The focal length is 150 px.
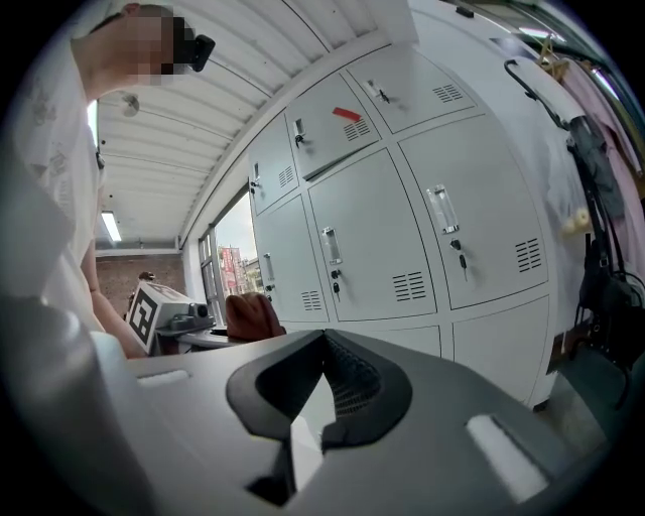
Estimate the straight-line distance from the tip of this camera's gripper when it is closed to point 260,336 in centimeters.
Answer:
7.4

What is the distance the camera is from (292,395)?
0.065m

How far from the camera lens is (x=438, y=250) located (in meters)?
0.283

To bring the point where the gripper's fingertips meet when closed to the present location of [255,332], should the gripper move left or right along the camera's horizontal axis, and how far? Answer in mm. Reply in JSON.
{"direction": "left", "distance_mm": 64}

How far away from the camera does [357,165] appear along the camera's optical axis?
0.373 meters

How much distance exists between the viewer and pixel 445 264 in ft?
0.904

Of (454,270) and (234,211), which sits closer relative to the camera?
(454,270)

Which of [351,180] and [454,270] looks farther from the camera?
[351,180]

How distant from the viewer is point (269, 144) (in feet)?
1.875

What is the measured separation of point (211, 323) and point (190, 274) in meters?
3.980

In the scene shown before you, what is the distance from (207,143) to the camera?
51.20 inches

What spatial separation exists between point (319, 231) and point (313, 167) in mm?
199

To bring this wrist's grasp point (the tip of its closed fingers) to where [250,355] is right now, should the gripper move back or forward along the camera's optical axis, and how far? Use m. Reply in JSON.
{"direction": "back", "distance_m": 0.046}

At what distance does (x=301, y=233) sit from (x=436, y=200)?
38.3 cm

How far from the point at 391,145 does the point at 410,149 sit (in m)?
0.050

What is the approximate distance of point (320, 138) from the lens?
413 millimetres

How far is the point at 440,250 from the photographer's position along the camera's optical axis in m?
0.281

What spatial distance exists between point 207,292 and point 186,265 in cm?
86.6

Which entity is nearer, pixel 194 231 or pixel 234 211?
pixel 234 211

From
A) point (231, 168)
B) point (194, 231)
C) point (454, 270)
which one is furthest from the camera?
point (194, 231)

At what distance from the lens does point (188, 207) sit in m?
2.249

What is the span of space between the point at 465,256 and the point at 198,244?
14.431 feet

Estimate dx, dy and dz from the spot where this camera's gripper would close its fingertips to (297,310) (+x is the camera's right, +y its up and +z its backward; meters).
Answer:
(-0.085, -0.139, -0.401)

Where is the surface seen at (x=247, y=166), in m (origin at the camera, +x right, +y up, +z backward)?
(-0.965, 1.118, -1.638)

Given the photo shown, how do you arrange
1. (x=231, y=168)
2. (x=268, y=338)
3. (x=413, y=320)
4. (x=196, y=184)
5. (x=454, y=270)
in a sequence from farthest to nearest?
(x=196, y=184), (x=231, y=168), (x=413, y=320), (x=454, y=270), (x=268, y=338)

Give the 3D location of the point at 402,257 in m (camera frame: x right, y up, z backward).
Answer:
(0.179, -0.004, -0.327)

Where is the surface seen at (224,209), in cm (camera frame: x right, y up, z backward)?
(-176.1, 82.1, -234.3)
